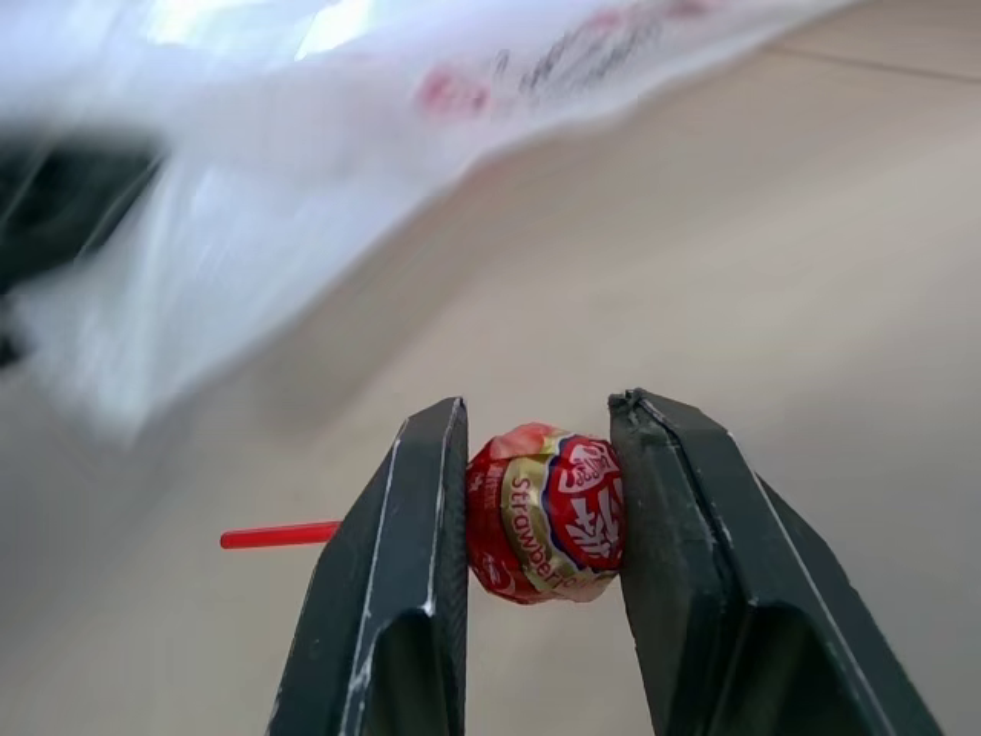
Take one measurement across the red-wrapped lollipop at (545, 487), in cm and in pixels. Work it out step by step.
True size ≈ 2.4 cm
Edges: (545, 425), (545, 600)
Apparent size = 600 - 425 = 175 px
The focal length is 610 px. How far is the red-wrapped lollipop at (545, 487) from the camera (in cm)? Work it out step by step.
Distance from the camera = focal length · true size / apparent size = 610 · 2.4 / 175 = 8.4 cm
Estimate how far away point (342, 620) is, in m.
0.06
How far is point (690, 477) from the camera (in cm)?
6.9
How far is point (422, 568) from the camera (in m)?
0.06
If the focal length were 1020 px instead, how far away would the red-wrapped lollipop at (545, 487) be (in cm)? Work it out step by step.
Distance from the camera = focal length · true size / apparent size = 1020 · 2.4 / 175 = 14.0 cm
